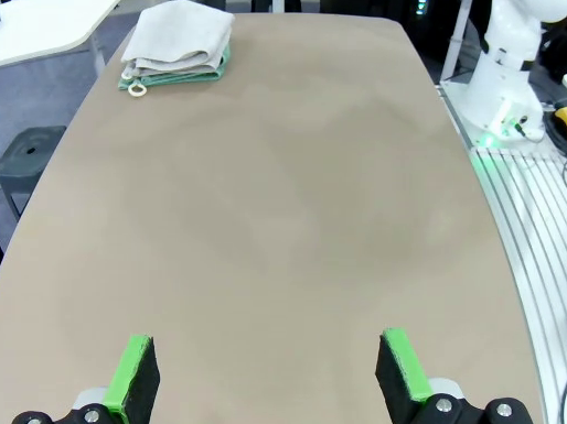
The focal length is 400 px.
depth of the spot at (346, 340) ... 14 in.
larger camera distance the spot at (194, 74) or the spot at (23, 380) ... The spot at (194, 74).
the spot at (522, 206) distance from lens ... 26 in.
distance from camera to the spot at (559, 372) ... 18 in.
